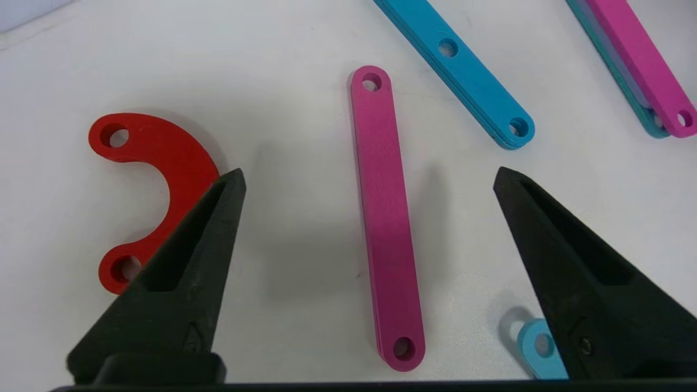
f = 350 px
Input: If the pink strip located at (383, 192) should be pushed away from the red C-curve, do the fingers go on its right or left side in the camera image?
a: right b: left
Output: b
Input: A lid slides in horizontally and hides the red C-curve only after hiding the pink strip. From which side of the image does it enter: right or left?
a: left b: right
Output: b
